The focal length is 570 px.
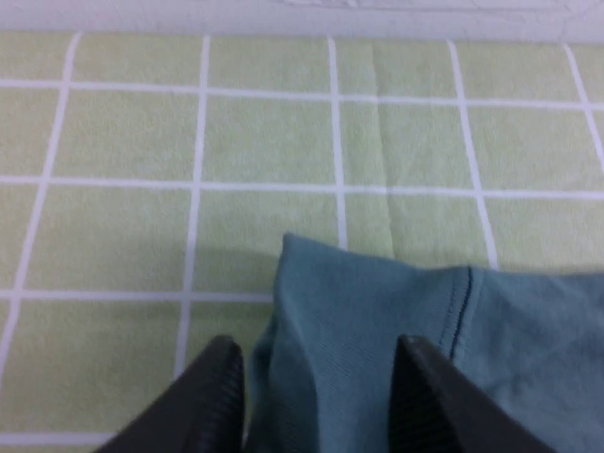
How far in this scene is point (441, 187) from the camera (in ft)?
0.639

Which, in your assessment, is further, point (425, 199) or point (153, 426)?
point (425, 199)

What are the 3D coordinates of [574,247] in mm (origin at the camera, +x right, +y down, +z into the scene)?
(89, 7, 186)

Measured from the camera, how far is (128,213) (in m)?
0.182

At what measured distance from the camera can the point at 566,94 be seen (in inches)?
8.69

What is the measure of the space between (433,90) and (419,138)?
25mm

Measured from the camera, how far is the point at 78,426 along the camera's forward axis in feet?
0.488

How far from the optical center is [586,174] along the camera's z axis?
202mm

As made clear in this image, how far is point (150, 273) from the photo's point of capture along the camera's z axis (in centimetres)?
17.2

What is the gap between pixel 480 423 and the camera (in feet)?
0.266

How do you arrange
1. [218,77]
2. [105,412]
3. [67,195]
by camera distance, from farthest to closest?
1. [218,77]
2. [67,195]
3. [105,412]

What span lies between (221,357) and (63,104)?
0.140 m

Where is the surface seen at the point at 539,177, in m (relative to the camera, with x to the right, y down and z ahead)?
(0.083, -0.017, 0.200)

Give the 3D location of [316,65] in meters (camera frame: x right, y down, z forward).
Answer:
(0.005, -0.062, 0.221)

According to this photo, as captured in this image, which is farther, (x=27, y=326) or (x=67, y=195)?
(x=67, y=195)

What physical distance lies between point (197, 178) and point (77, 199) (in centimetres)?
3.8

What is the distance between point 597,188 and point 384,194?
76 millimetres

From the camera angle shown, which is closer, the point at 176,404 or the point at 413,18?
the point at 176,404

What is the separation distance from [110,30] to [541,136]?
170mm

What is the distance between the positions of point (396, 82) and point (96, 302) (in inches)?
5.27

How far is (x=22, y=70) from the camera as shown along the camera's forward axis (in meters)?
0.210

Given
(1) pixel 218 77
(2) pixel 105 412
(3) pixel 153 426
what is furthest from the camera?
(1) pixel 218 77

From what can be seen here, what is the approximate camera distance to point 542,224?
190 millimetres
